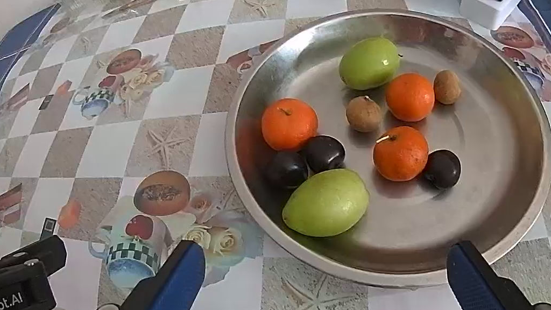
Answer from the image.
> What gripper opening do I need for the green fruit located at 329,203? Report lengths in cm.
about 4 centimetres
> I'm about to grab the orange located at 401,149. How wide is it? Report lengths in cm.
about 3 centimetres
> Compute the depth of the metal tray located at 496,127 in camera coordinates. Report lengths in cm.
about 23 centimetres
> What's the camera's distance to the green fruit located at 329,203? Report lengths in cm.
about 18 centimetres
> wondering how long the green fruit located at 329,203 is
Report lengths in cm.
about 5 centimetres
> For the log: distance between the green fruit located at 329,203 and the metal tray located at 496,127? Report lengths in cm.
about 15 centimetres
